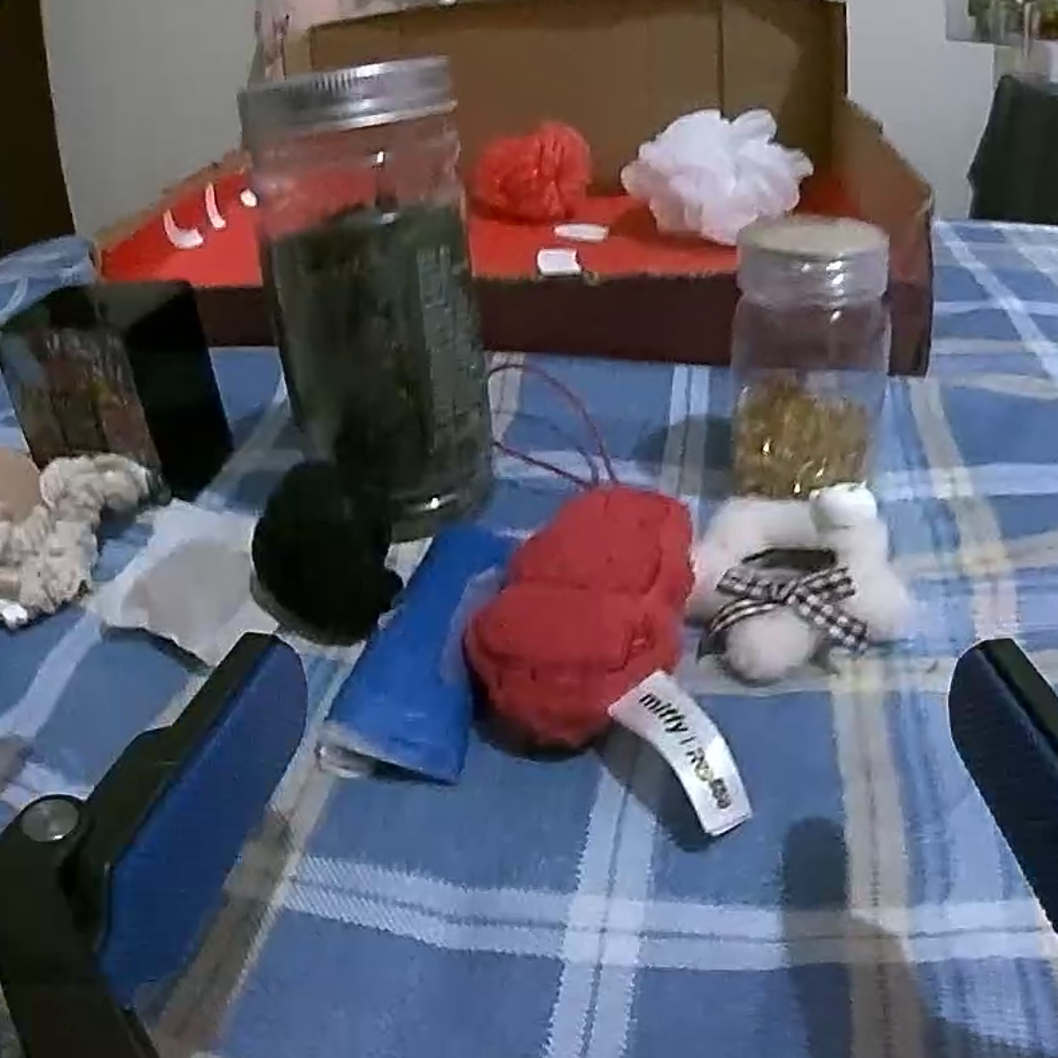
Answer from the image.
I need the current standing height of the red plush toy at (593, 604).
About 26 mm.
